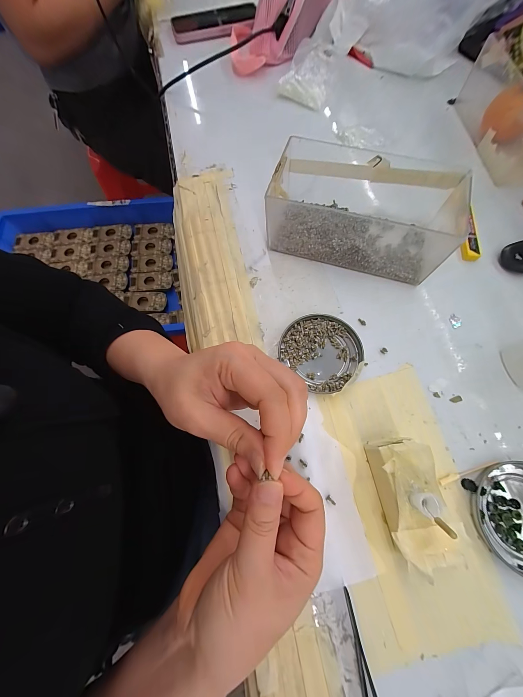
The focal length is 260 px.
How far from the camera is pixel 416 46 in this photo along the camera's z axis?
1.280 ft

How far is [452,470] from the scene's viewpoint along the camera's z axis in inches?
8.57

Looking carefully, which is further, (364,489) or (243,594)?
(364,489)

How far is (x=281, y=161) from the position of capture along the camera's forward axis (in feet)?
0.818

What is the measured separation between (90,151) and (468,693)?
124.2 cm

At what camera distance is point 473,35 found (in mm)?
406

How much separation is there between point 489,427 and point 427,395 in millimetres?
57

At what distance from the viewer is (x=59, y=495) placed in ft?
0.528

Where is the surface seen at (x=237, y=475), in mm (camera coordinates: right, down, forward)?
(-15, 81, 164)

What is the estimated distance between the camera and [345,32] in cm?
41.8

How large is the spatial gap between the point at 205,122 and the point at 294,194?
25.8cm

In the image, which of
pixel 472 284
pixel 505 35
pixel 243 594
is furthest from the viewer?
pixel 505 35

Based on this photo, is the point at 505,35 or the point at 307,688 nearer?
the point at 307,688

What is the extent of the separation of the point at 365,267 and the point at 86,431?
29.8cm

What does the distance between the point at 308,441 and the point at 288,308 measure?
135 mm

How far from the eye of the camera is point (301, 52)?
39.2cm

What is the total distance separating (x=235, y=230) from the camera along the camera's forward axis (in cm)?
31.8

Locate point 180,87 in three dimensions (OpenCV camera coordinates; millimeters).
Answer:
(-127, -408, 402)

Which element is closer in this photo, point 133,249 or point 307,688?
point 307,688

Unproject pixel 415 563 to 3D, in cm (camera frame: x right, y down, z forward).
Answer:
(10.1, 14.1, 16.9)

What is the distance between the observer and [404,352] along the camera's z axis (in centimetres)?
25.5

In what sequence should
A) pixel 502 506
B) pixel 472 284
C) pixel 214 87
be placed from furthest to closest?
1. pixel 214 87
2. pixel 472 284
3. pixel 502 506

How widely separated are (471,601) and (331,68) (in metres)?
0.662
